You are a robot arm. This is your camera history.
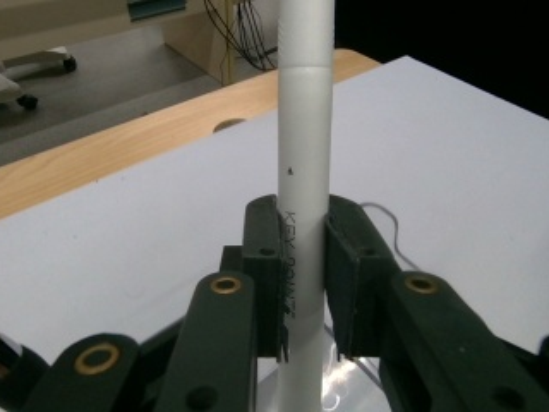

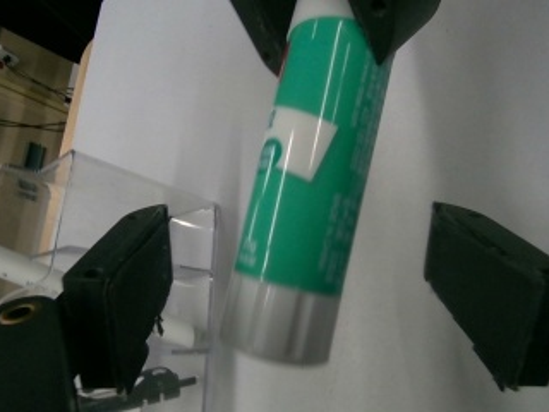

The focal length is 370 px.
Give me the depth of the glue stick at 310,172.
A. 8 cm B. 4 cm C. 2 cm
A
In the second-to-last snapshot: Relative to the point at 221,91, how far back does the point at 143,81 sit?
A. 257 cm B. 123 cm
B
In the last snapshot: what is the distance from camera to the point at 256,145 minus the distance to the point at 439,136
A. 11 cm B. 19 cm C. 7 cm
C
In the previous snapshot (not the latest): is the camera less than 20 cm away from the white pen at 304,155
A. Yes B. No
A
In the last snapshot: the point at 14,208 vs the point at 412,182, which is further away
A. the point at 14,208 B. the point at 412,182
A
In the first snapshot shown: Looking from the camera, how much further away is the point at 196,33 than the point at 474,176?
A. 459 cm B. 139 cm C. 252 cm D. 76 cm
B
